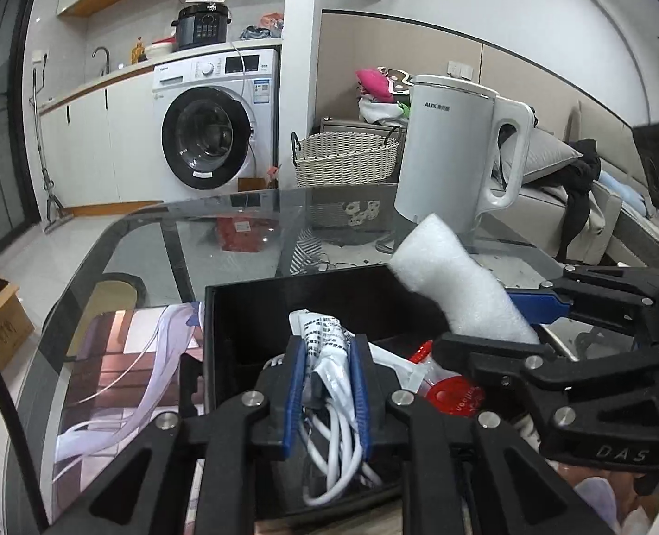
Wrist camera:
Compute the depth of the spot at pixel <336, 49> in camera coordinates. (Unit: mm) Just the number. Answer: 1337
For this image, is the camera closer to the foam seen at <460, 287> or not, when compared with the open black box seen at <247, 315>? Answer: Yes
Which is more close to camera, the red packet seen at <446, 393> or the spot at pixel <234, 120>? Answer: red packet seen at <446, 393>
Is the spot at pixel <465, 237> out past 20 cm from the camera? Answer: Yes
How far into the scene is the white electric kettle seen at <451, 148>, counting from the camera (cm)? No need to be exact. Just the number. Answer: 34
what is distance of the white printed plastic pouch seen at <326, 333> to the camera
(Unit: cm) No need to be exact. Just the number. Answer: 13
